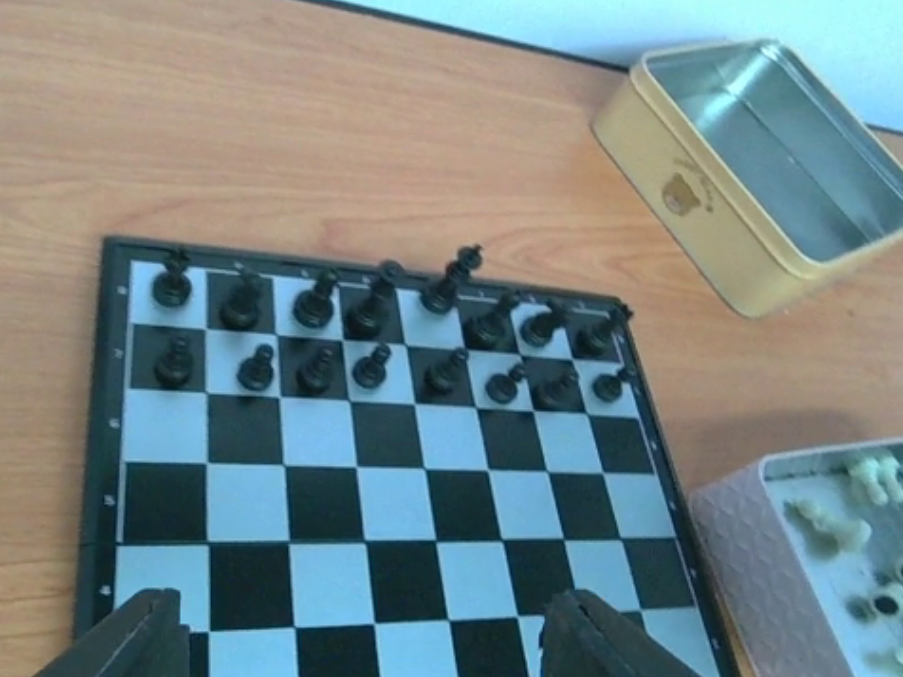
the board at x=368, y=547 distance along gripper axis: 17 centimeters.
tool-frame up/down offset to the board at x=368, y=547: Down 12 centimeters.
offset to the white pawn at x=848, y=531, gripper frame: Right 26 centimeters, down 18 centimeters, forward 26 centimeters.
